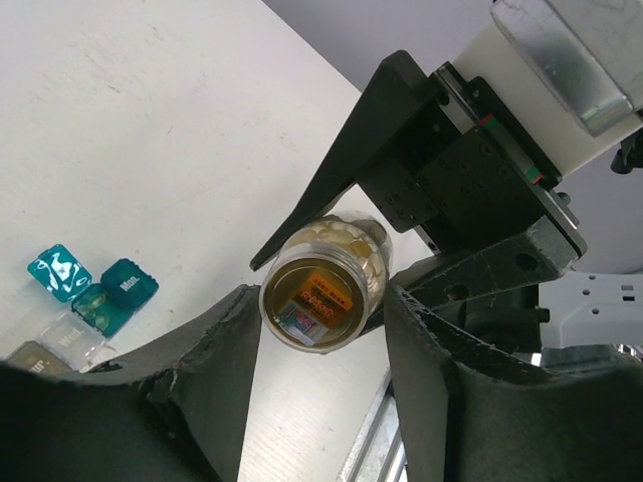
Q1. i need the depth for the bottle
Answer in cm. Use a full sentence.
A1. The distance between the camera and the bottle comes out to 14.0 cm.

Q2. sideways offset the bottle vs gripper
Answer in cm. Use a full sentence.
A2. Compared with the fingertips, the bottle sits off to the side by 0.1 cm right.

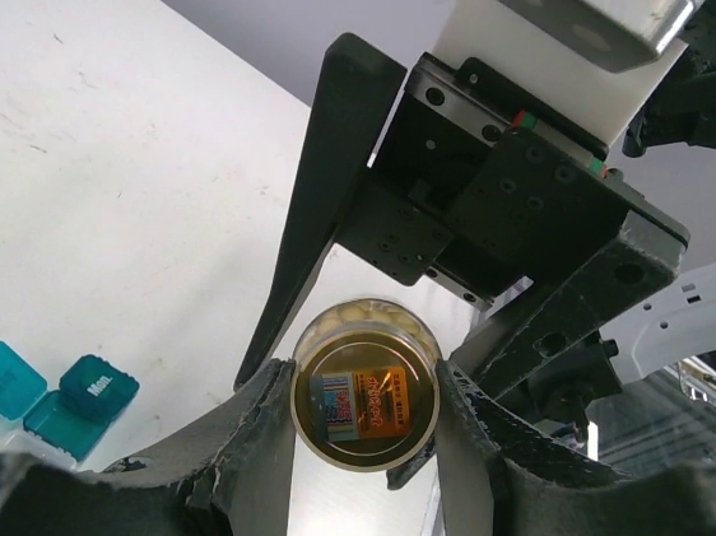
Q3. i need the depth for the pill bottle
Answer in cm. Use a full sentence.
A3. The distance between the camera and the pill bottle comes out to 13.1 cm.

